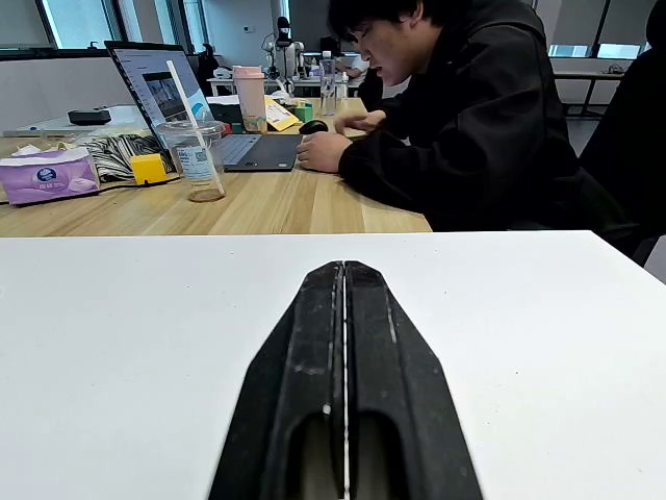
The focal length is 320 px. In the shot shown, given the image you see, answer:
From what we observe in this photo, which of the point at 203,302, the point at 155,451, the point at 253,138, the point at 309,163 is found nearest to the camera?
the point at 155,451

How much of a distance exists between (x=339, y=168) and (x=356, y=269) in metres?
0.581

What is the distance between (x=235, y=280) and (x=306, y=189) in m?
0.335

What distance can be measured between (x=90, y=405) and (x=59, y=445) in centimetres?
2.8

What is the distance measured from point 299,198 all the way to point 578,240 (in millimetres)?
439

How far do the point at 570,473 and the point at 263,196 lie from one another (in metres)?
0.558

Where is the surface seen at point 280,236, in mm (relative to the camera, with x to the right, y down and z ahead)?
(-80, -34, 429)

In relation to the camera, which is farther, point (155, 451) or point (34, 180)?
point (34, 180)

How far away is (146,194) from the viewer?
1.959 ft

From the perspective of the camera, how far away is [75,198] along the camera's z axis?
578 mm

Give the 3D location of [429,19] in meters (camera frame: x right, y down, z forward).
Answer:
(0.190, -0.512, 0.667)

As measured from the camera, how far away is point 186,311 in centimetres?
30.3

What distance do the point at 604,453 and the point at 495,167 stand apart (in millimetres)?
383

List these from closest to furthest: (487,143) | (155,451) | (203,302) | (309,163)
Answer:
1. (155,451)
2. (203,302)
3. (487,143)
4. (309,163)

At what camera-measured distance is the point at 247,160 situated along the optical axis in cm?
76.1

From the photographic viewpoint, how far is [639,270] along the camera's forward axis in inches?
14.63

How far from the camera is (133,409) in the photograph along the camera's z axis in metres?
0.217

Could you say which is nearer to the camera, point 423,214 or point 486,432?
point 486,432

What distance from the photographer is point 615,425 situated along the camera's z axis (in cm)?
21.0

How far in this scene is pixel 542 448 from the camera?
0.197 meters

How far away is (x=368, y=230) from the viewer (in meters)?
0.482

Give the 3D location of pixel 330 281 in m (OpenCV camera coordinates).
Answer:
(-0.002, 0.005, 0.078)
